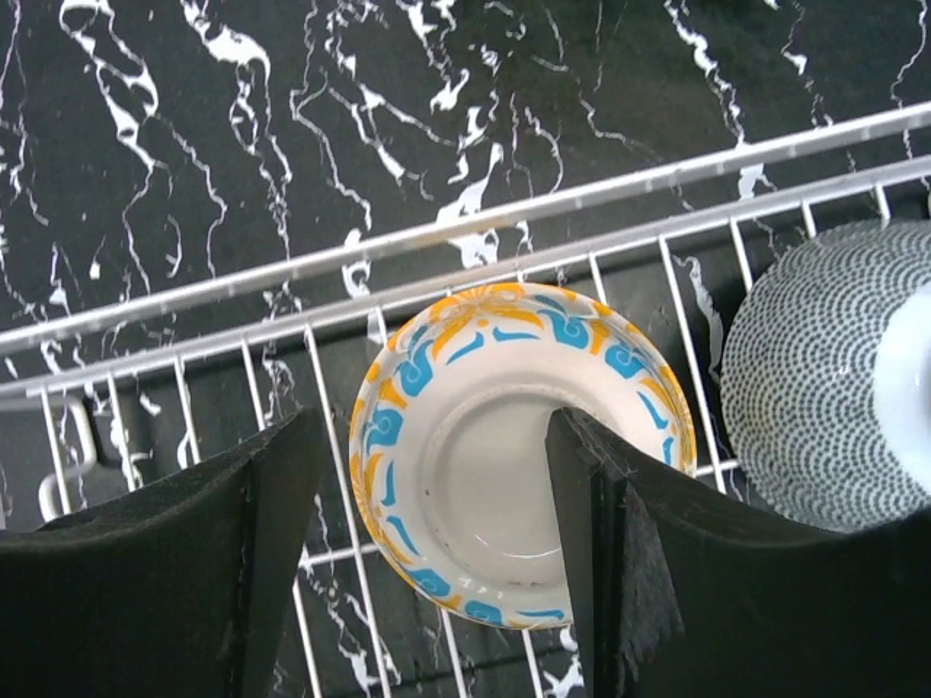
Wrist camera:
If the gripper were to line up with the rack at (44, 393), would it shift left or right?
left
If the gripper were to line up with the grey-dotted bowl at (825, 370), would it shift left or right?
right
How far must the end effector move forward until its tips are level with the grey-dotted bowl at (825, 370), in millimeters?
~16 millimeters
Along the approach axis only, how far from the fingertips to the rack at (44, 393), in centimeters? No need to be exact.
~4 centimeters
